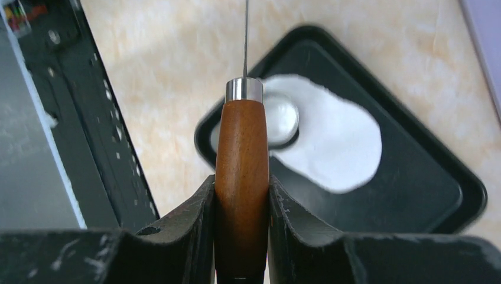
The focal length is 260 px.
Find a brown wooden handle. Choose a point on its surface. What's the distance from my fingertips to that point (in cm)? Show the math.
Where the fingertips would meet: pixel (243, 179), depth ≈ 14.9 cm
Brown wooden handle: pixel (242, 171), depth ≈ 10.9 cm
Forward = object depth - fingertip depth = 10.9 - 14.9 = -4.0 cm
Right of the fingertips ≈ 0.0 cm
Down from the fingertips ≈ -0.9 cm
Total distance = √(forward² + right² + down²) = √((-4.0)² + 0.0² + (-0.9)²) = 4.1 cm
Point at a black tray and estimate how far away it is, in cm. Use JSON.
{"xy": [423, 196], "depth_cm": 34.9}
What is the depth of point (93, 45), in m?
0.398
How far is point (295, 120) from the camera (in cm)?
36.0
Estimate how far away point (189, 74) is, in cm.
38.2
